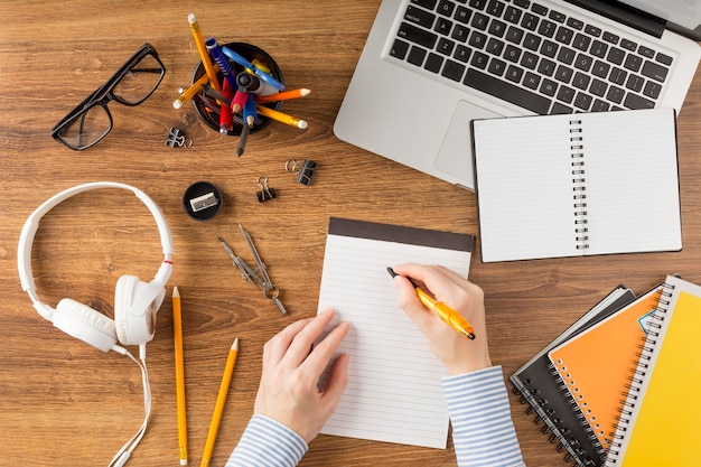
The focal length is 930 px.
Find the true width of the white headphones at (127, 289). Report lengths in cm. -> ~17.3 cm
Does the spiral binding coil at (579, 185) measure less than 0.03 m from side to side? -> yes
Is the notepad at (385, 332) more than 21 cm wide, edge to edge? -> no
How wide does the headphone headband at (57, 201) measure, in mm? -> ~154 mm
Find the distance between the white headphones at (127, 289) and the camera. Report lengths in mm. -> ~920 mm
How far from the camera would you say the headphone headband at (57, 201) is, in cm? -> ~96.0 cm
